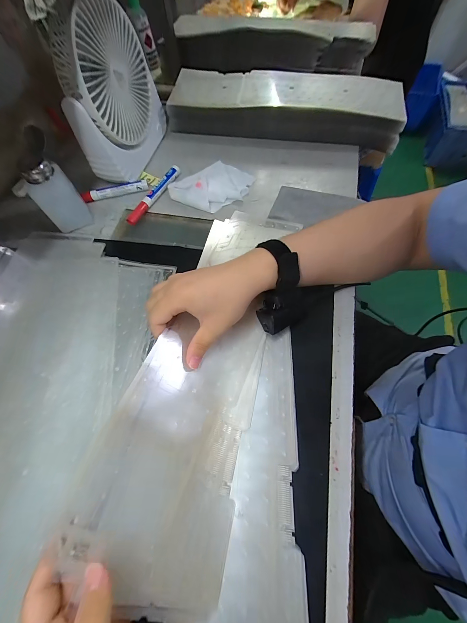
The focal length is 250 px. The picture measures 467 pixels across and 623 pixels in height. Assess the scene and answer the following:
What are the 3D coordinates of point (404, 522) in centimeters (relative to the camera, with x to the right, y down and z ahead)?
(23.8, 29.3, 34.6)

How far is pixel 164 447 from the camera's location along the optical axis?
241 mm

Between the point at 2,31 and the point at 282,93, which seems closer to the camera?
the point at 2,31

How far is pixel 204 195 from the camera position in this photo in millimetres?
425

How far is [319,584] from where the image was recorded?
21.7 cm

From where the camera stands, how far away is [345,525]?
23.3 cm

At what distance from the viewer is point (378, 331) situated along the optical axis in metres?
0.591

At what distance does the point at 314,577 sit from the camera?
21.9cm

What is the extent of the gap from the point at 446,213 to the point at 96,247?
0.455 m

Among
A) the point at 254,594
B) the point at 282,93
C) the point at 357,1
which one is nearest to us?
the point at 254,594

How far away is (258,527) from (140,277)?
1.076ft

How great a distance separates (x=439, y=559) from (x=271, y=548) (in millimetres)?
255

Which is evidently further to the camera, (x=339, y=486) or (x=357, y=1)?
(x=357, y=1)

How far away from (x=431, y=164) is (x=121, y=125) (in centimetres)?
242.2

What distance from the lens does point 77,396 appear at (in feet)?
0.952

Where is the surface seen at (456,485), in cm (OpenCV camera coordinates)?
(24.2, 18.9, 27.0)

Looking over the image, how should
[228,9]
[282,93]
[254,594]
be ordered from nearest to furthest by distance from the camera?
[254,594], [282,93], [228,9]

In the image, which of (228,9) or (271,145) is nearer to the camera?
(271,145)

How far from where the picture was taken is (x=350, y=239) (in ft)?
0.941

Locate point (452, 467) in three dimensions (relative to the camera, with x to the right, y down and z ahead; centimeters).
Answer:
(24.5, 17.5, 27.8)

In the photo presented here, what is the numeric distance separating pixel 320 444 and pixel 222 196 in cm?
39.1

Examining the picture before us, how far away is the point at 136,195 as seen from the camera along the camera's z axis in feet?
1.459

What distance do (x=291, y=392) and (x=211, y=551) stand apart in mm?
162
